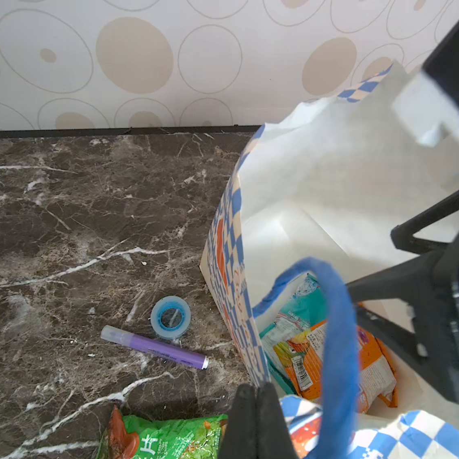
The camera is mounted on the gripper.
In gripper coordinates, the offset from the fingertips to the green snack packet at x=148, y=454 is 0.107 meters to the left, 0.213 meters down and 0.092 meters forward.
Centering the tool tip on the small blue tape roll at x=175, y=303 calls for a sideways translation of 0.104 meters to the left.
The distance from the fingertips to the purple pen at x=142, y=344 is 0.280 meters.
The approach-axis offset between the TCP and the small blue tape roll at x=175, y=303 is 0.220 meters.
